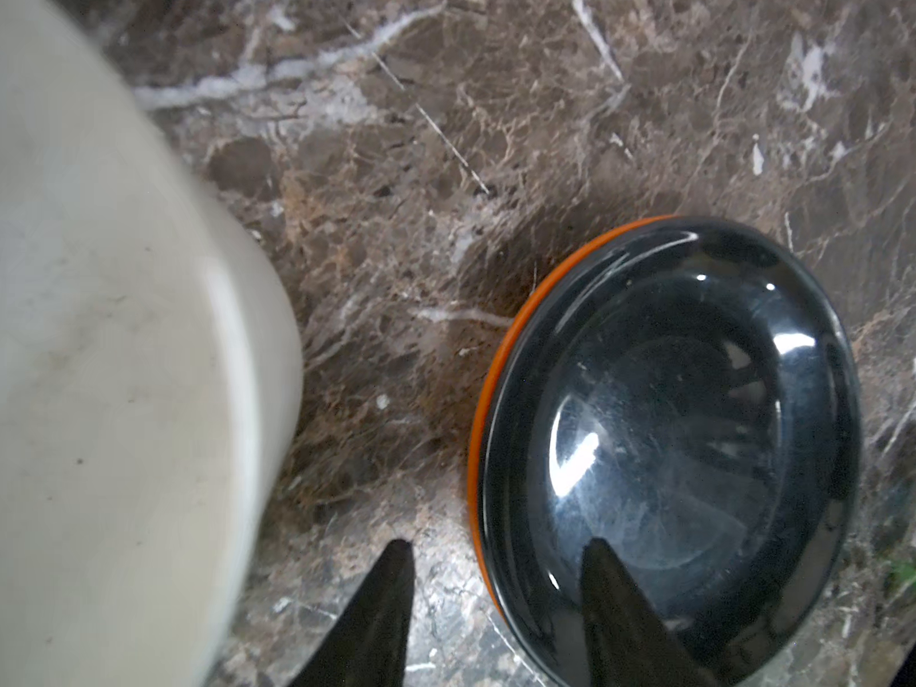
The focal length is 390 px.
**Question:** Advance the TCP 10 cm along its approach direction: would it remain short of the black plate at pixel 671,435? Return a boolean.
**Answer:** false

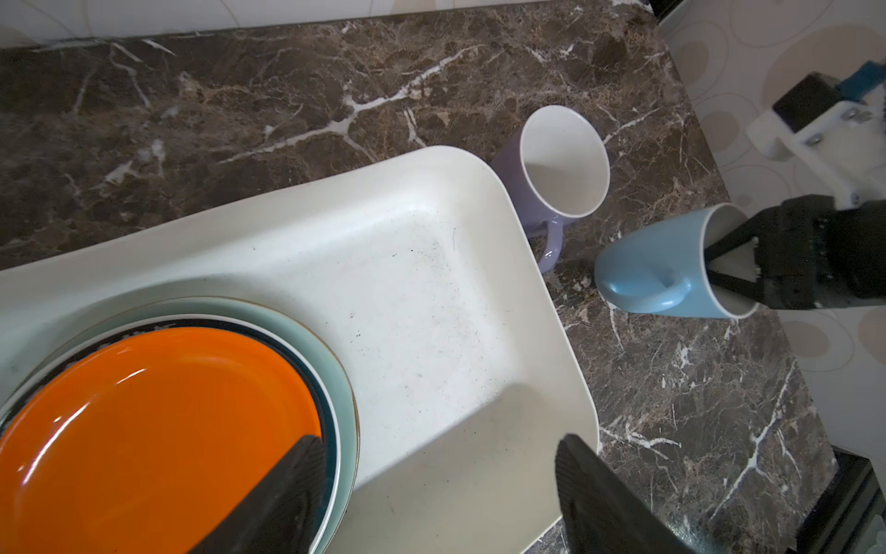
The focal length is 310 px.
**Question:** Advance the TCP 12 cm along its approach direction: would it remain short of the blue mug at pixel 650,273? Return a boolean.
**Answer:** true

